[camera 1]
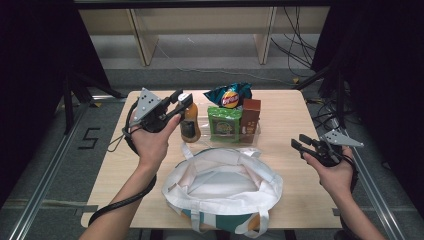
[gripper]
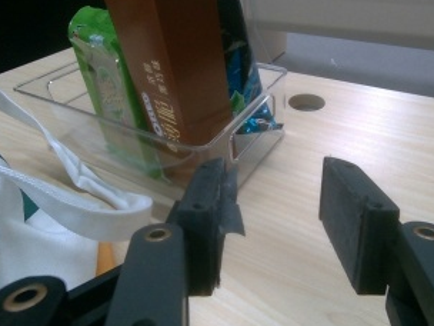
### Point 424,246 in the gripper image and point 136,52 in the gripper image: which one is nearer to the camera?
point 424,246 in the gripper image

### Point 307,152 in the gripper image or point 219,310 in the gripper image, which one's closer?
point 219,310 in the gripper image

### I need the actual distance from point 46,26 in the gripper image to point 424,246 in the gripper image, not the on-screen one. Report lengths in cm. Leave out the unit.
160.0

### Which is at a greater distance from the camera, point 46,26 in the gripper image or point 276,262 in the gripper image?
point 46,26 in the gripper image

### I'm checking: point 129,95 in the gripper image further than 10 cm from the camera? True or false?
True.

